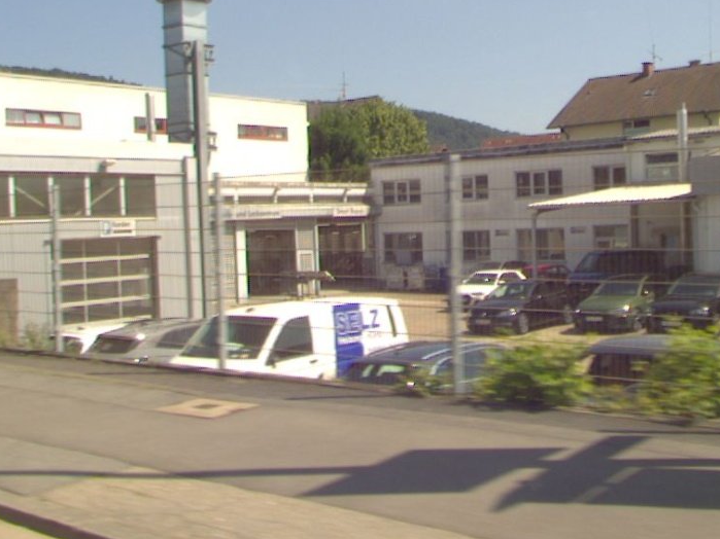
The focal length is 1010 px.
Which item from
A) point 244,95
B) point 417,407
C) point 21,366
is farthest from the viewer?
point 244,95

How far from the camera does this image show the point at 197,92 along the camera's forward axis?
26.6 metres

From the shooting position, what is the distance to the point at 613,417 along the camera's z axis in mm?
6395

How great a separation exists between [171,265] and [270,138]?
3985 centimetres

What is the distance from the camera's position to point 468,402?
703cm

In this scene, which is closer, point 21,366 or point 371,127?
point 21,366

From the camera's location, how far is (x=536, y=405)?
683 cm

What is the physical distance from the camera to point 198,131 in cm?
2659

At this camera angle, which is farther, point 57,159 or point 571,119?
point 571,119

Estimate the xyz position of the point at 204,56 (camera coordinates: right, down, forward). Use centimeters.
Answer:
(-403, -539, 2650)

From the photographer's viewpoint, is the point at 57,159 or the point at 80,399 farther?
the point at 57,159

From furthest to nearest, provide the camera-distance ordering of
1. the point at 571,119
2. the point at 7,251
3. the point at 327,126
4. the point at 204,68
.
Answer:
1. the point at 571,119
2. the point at 327,126
3. the point at 204,68
4. the point at 7,251

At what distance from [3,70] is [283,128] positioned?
19.9 meters

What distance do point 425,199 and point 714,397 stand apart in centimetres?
4328

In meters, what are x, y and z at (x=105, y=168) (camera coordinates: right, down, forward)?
(-6.03, -2.34, 24.29)

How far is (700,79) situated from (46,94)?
145 ft

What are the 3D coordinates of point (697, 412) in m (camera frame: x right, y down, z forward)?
(2.04, 0.83, 6.02)

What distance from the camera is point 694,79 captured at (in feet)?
233

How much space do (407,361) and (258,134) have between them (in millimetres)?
57762

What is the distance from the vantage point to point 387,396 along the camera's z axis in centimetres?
740

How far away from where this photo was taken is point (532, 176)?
45964mm

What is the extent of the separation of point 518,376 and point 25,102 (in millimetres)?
49344

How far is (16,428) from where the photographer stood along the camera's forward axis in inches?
288
